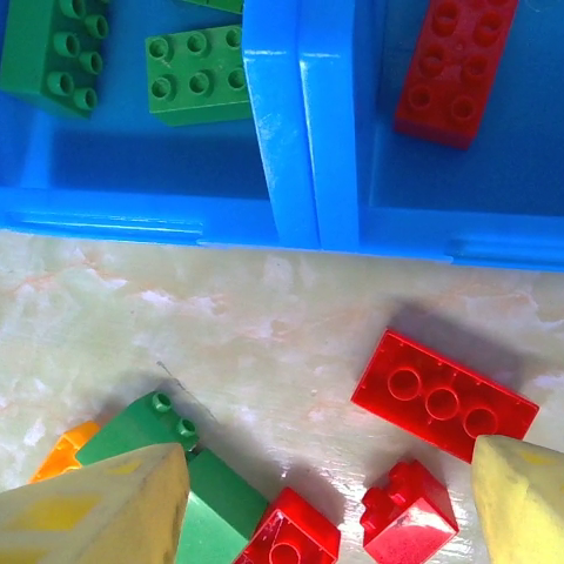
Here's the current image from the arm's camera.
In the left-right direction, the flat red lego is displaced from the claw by 4.6 centimeters to the right.
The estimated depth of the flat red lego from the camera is 17.8 centimeters.
